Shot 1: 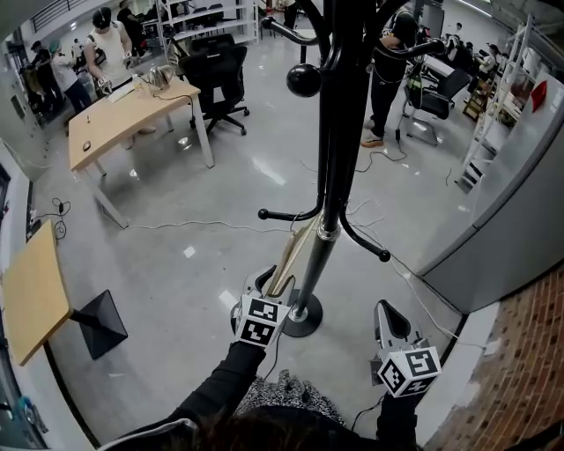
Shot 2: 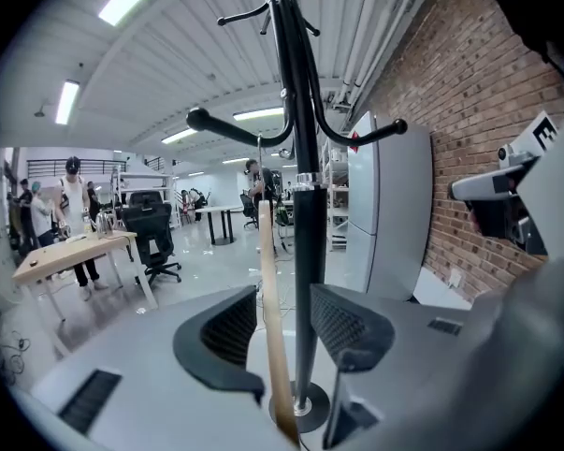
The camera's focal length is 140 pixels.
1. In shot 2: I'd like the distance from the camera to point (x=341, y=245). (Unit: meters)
approx. 2.24 metres
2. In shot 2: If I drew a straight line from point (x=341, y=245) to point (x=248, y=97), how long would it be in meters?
approx. 3.06 metres
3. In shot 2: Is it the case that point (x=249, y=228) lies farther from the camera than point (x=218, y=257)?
yes
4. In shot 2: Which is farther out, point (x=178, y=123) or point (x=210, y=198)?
point (x=210, y=198)
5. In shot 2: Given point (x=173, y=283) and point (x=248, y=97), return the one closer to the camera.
point (x=173, y=283)
